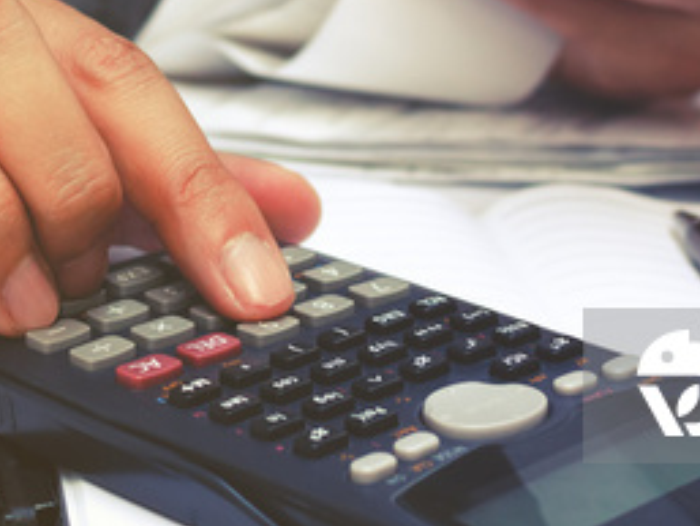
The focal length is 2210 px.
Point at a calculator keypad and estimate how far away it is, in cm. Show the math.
Pixel: (328, 363)
Opposite edges: (28, 336), (589, 391)
Size in pixels = √((589 - 28)² + (391 - 336)²) = 564 px
Real size ≈ 10.1 cm
Depth = focal length × real size / size in pixels = 2210 × 10.1 / 564 = 39.6 cm
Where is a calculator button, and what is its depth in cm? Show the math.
Pixel: (483, 410)
Opposite edges: (423, 415), (548, 407)
Size in pixels = √((548 - 423)² + (415 - 407)²) = 125 px
Real size ≈ 2.1 cm
Depth = focal length × real size / size in pixels = 2210 × 2.1 / 125 = 37.1 cm
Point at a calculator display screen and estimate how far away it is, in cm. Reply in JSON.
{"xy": [581, 486], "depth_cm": 35.9}
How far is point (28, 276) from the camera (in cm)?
41.6
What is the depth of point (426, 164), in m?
0.552
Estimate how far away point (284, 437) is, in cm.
37.3
